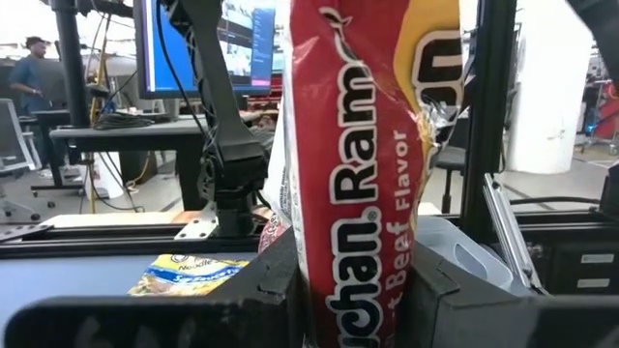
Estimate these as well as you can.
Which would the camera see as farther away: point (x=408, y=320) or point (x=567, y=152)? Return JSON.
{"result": "point (x=567, y=152)"}
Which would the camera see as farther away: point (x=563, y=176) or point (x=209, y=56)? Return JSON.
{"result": "point (x=563, y=176)"}
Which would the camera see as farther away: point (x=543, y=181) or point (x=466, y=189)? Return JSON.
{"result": "point (x=543, y=181)"}
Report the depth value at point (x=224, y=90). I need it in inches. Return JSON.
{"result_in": 17.4}
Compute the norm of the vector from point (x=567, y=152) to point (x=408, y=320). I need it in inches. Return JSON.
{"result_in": 171.6}
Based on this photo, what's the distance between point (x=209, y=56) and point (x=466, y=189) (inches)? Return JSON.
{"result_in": 16.3}
